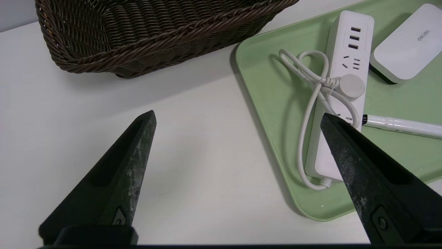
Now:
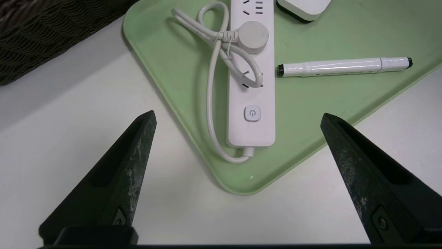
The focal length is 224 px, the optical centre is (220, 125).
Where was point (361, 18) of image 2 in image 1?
out of view
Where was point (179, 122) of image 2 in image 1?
[266, 143]
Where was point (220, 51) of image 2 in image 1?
[319, 92]
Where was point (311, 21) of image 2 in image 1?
[396, 83]
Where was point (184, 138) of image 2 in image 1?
[268, 157]
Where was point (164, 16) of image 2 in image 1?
[269, 52]
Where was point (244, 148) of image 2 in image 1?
[323, 178]
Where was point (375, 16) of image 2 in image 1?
out of view
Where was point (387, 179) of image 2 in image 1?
on the gripper
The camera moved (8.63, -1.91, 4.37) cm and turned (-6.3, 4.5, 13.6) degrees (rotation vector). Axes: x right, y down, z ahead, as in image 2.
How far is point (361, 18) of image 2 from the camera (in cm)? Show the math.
Same point in image 1: out of view, so can't triangulate
Estimated depth ≈ 27.5 cm
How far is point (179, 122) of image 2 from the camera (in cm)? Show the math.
Same point in image 1: (266, 143)
Lens distortion: small
Without the rotation = (266, 143) rotated by (6.3, -4.5, -13.6) degrees = (248, 109)
Shift in x = 248 − 179 = 69 px
Pixels from centre = 248 − 220 = 28 px
Depth = (focal length × move right − pixels from centre × move ahead) / shift = (224 × 8.63 − 28 × 4.37) / 69 = (1933.12 − 122.36) / 69 = 1810.76 / 69 = 26.2 cm
